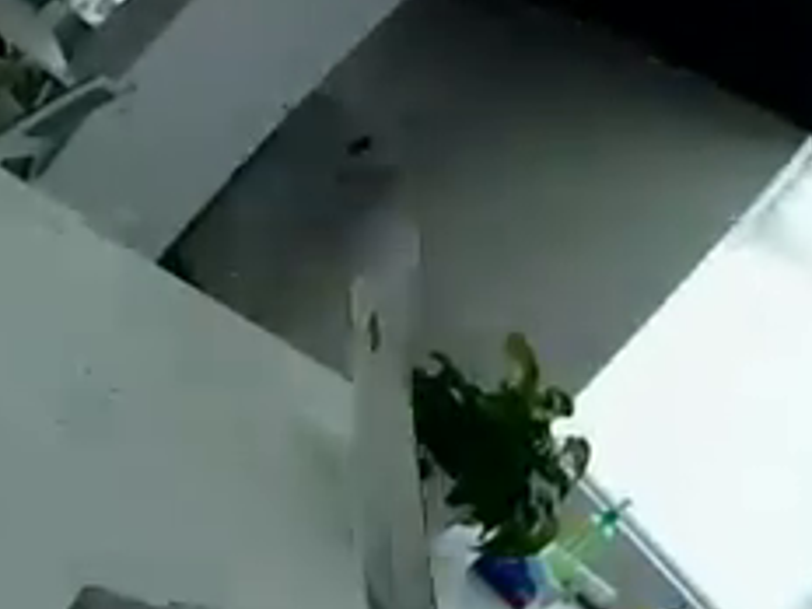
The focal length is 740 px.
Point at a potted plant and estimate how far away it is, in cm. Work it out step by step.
Pixel: (488, 439)
Edge pixels: (437, 354), (559, 520)
Apparent span = √((559 − 437)² + (520 − 354)²) = 206 px
Real span ≈ 34.4 cm
Depth = focal length × real span / apparent span = 740 × 34.4 / 206 = 123.6 cm
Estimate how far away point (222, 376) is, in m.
1.14
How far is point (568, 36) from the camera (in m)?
3.61
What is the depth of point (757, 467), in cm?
237.6
